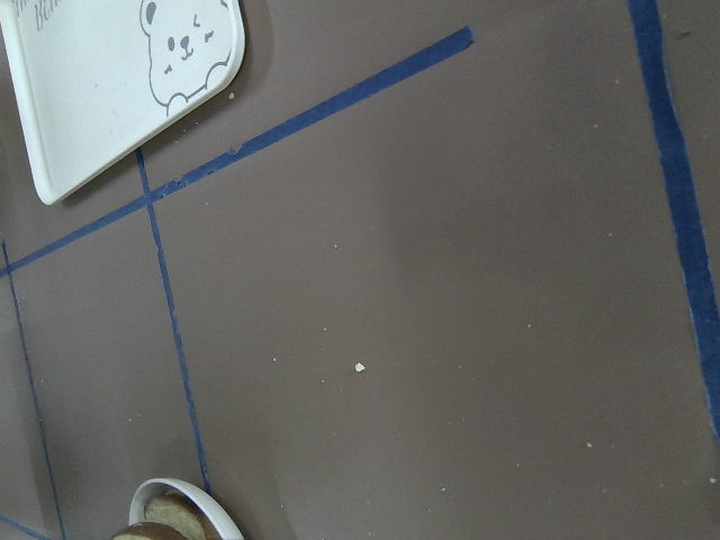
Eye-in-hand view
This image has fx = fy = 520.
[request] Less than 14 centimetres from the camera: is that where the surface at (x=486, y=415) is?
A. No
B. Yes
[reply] A
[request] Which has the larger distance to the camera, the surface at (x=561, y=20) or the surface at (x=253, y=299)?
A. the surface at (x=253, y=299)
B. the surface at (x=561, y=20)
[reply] A
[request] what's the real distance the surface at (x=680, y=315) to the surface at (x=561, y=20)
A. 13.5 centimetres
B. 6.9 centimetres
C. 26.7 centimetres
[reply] A
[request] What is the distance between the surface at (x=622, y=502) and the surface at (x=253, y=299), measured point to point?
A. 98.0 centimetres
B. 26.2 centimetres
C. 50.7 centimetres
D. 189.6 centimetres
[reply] B
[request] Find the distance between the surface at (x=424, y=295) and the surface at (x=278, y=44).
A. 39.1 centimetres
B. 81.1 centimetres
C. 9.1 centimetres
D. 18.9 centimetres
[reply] D
